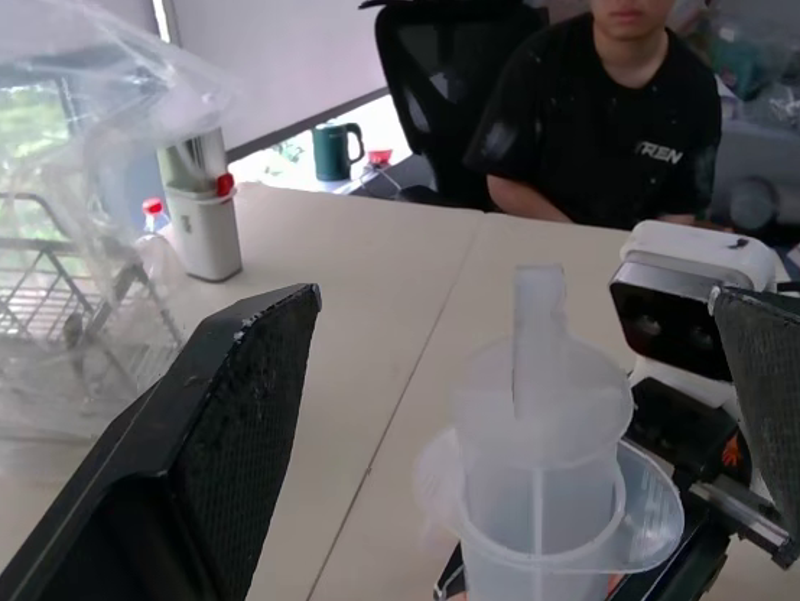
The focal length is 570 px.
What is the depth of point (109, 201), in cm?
35.1
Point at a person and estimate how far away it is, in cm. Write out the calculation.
Pixel: (620, 87)
Edges: (503, 71), (712, 71)
Size in the image = 712 - 503 = 209 px
Physical size ≈ 38.9 cm
Distance = focal length * physical size / size in the image = 570 * 38.9 / 209 = 106.1 cm
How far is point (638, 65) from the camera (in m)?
0.993
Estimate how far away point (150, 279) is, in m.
0.372
